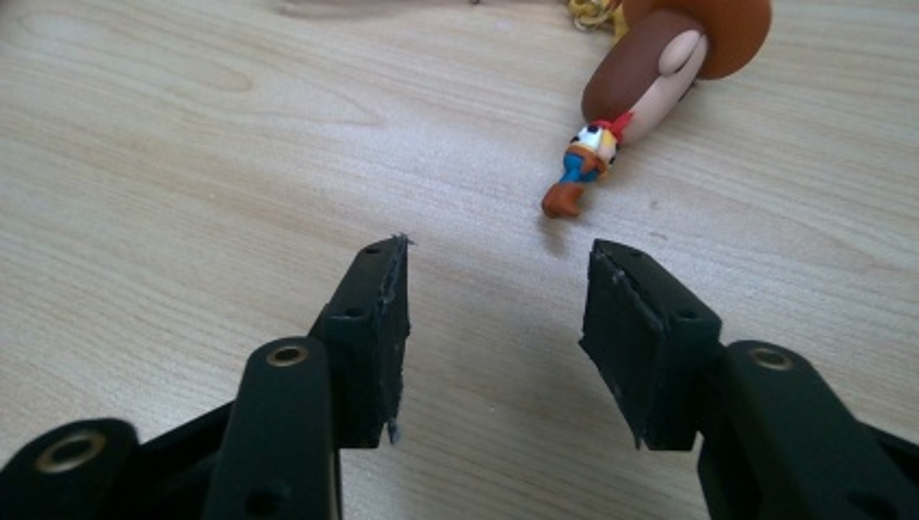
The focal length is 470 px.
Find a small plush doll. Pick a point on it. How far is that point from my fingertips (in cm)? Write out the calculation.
Where the fingertips would meet: at (495, 287), depth ≈ 11.2 cm
Small plush doll: at (592, 148), depth ≈ 12.0 cm
Forward = object depth − fingertip depth = 12.0 − 11.2 = 0.8 cm
Right of the fingertips ≈ 2.5 cm
Down from the fingertips ≈ -3.5 cm
Distance = √(forward² + right² + down²) = √(0.8² + 2.5² + (-3.5)²) = 4.4 cm
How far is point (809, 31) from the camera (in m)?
0.15
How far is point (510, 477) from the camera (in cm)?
11.3
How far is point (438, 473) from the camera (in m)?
0.11
